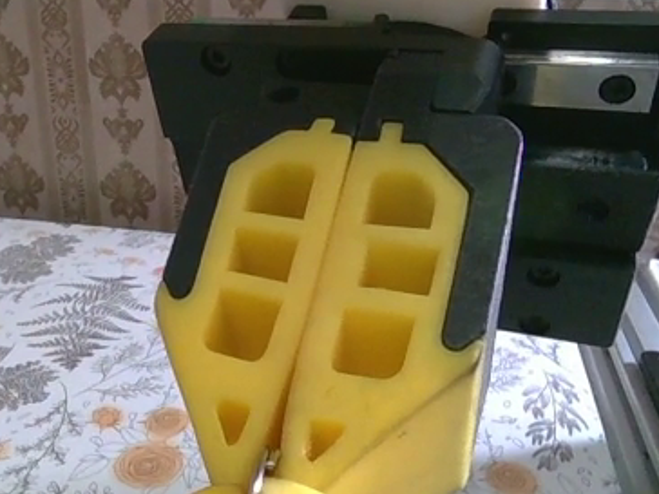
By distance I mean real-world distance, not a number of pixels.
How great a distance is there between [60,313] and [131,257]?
11.9cm

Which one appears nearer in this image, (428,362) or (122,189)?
(428,362)

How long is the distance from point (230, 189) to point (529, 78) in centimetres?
5.9

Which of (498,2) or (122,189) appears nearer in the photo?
(498,2)

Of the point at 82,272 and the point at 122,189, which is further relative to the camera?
the point at 122,189

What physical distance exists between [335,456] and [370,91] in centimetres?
6.5

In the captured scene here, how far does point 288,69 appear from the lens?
5.31 inches

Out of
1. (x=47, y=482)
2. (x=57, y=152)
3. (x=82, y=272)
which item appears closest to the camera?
(x=47, y=482)

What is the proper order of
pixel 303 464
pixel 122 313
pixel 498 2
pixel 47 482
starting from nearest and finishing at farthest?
pixel 303 464 < pixel 498 2 < pixel 47 482 < pixel 122 313

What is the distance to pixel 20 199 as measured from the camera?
0.805 meters

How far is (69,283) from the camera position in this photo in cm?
60.0

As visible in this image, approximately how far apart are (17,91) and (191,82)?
704mm

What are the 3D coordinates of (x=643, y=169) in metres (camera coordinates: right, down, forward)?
(0.058, -0.014, 0.140)

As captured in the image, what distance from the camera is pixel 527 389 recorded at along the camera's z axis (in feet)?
1.590

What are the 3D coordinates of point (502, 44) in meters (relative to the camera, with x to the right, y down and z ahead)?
(0.032, -0.038, 0.137)

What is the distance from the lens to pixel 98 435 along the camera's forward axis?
0.410 m

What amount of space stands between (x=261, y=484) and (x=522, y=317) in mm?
88

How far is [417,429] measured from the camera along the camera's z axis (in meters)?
0.097

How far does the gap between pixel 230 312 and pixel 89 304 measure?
0.492 m

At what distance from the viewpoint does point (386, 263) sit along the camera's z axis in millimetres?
109

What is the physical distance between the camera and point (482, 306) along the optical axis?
10.1 cm

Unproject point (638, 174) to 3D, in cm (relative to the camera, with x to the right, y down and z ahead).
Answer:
(5.5, -1.3, 13.5)

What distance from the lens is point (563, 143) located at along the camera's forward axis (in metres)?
0.142
